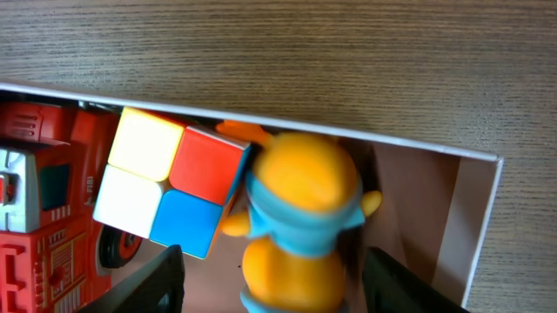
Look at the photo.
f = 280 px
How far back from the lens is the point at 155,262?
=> Depth: 3.1 inches.
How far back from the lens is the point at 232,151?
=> Depth: 4.3 inches.
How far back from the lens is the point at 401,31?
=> Depth: 6.0 inches.
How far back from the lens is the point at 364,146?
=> Depth: 6.2 inches.
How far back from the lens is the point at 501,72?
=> Depth: 6.1 inches.
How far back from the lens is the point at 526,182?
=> Depth: 6.4 inches.
